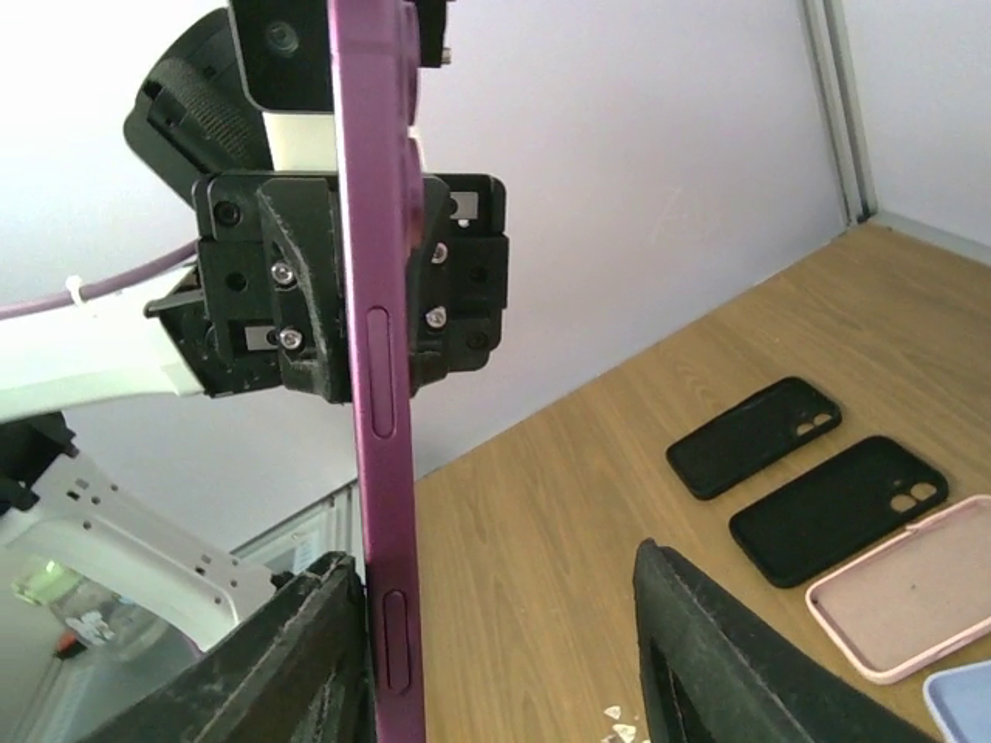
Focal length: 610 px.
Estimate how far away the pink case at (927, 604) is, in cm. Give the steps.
Real size ≈ 7.9 cm
Edges: (892, 539), (953, 651)
Size in the image = √((953 − 892)² + (651 − 539)²) = 128 px
Distance = focal length × real size / size in the image = 610 × 7.9 / 128 = 37.6 cm
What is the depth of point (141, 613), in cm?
78.3
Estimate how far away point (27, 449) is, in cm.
39.5
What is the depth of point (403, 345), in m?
0.082
